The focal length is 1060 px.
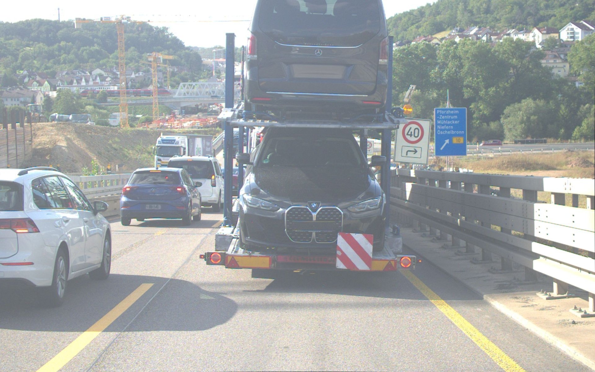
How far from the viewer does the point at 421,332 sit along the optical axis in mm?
9829

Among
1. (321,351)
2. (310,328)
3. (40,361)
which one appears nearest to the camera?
(40,361)

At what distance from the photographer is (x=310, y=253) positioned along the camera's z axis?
14.1 m

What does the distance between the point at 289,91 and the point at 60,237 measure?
3674 mm

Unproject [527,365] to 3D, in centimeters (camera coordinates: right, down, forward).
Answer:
(181, 141, 826)

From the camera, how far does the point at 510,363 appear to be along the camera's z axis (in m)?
8.23

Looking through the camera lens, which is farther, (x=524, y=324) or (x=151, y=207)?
(x=151, y=207)

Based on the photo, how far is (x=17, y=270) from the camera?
10.1m

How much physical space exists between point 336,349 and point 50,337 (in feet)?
8.62

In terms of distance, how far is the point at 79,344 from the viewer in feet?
29.4

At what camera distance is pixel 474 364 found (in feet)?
27.2

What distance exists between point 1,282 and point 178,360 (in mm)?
2580

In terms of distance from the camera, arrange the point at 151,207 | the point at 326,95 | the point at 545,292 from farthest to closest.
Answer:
the point at 151,207, the point at 326,95, the point at 545,292

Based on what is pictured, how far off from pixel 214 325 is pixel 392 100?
4.22 meters

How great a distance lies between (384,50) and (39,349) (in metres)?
5.98

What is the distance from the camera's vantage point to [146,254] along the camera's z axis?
17.6m

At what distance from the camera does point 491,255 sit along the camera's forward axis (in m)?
16.8

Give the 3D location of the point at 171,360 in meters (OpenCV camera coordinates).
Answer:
(-0.98, 1.39, 8.35)

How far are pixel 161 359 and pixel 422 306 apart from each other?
4.14 m

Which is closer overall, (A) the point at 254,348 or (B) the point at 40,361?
(B) the point at 40,361

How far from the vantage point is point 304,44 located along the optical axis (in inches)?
510

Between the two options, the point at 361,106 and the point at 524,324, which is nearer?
the point at 524,324

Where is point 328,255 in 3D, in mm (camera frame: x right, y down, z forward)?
(431, 956, 14013)
